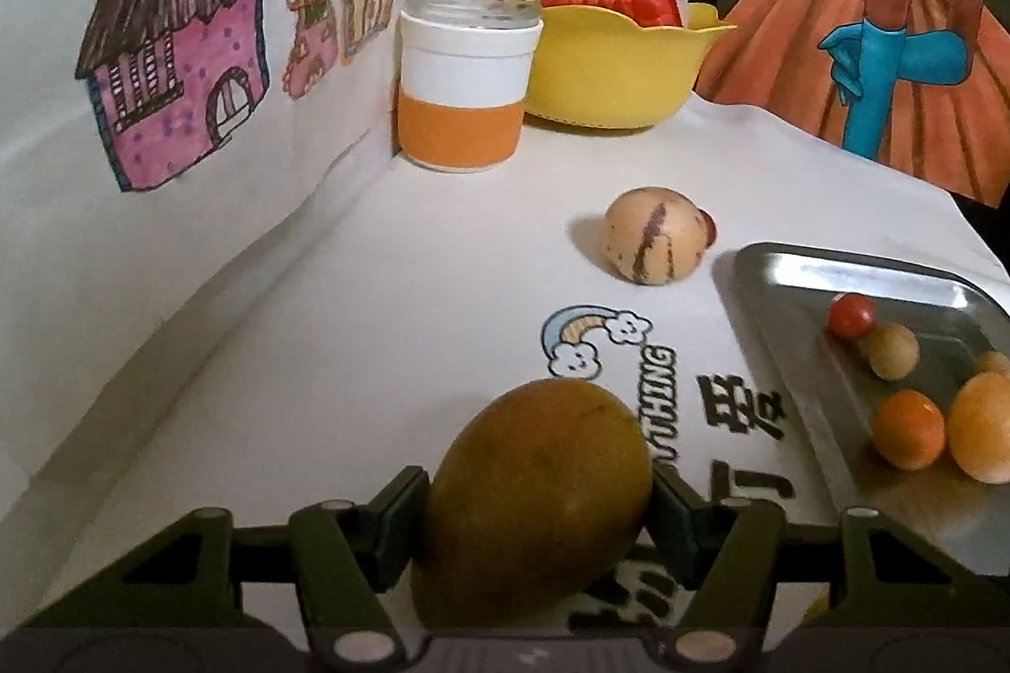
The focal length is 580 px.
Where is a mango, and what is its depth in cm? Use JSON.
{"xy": [540, 492], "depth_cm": 11.8}
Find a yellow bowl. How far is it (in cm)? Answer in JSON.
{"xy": [606, 70], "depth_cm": 35.6}
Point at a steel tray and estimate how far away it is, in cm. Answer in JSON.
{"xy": [789, 286], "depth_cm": 28.9}
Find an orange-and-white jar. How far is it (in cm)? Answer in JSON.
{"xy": [471, 38], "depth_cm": 28.1}
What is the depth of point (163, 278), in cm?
15.2
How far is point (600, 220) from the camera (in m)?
0.318
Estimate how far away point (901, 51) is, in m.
0.644
